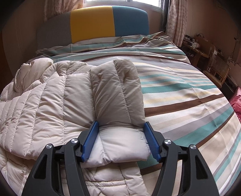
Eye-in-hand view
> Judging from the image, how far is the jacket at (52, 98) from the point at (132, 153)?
0.122 m
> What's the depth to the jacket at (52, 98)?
0.105 m
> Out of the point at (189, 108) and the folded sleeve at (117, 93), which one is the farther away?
The point at (189, 108)
